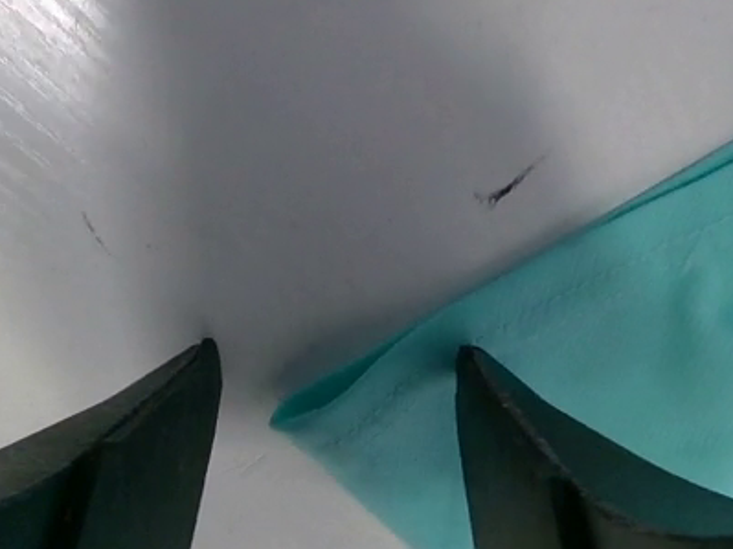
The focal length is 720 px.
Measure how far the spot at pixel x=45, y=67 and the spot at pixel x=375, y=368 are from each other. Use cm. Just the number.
8.6
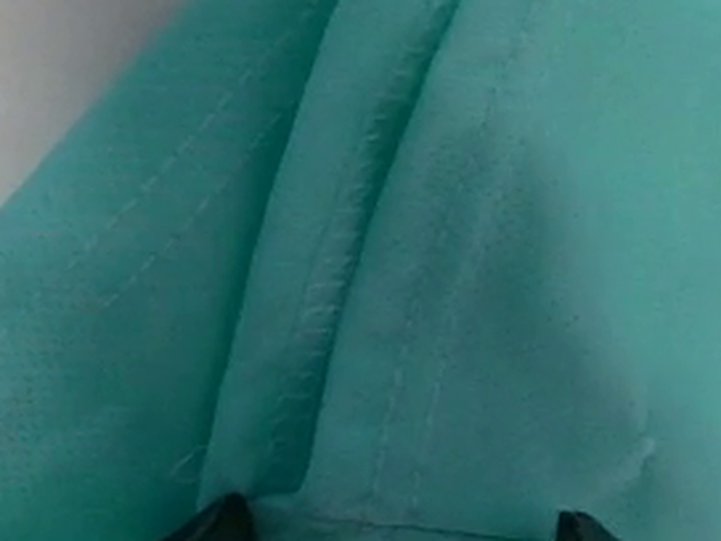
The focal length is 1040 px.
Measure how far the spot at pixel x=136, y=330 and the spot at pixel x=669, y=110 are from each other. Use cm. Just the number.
7.8
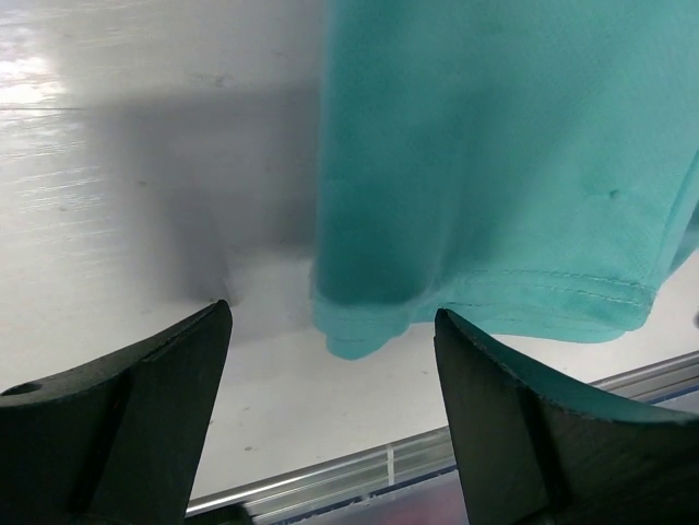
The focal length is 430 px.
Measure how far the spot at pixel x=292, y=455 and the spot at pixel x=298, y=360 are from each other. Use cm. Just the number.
9.4
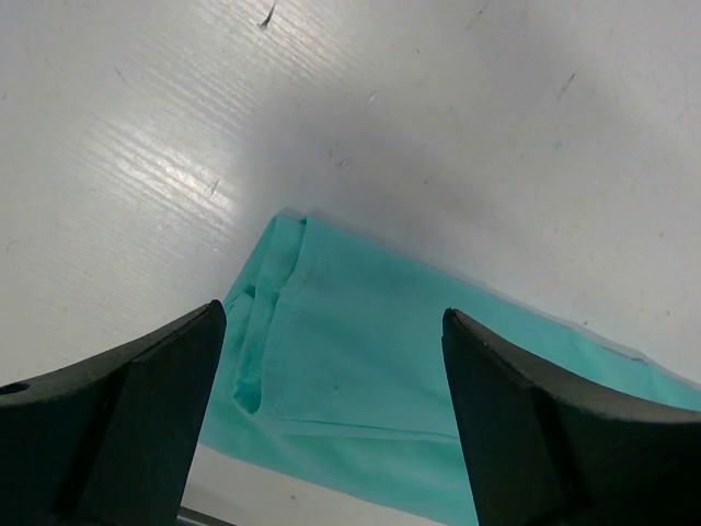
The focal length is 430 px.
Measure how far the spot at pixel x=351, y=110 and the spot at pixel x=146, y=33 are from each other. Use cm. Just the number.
10.5
